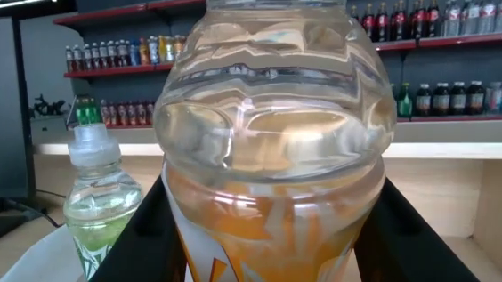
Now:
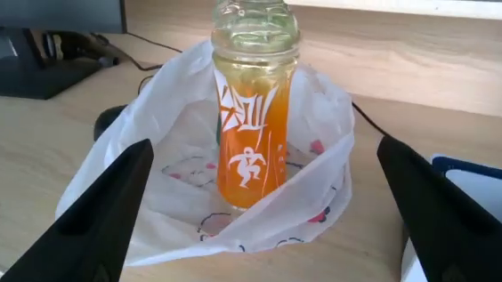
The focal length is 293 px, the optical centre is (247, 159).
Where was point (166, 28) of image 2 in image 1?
hidden
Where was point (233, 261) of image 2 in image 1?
out of view
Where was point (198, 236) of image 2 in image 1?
out of view
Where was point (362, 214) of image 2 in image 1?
out of view
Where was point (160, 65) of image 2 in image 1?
hidden
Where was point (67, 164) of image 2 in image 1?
out of view
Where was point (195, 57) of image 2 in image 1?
hidden
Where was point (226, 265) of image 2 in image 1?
out of view
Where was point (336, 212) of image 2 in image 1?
out of view
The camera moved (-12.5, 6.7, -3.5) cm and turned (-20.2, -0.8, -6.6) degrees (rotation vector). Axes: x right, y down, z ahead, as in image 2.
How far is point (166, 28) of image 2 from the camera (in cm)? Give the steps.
In image 1: hidden, so can't triangulate
Depth by eye ≈ 64.9 cm
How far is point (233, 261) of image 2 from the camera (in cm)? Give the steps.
In image 1: out of view, so can't triangulate
Depth by eye ≈ 26.6 cm
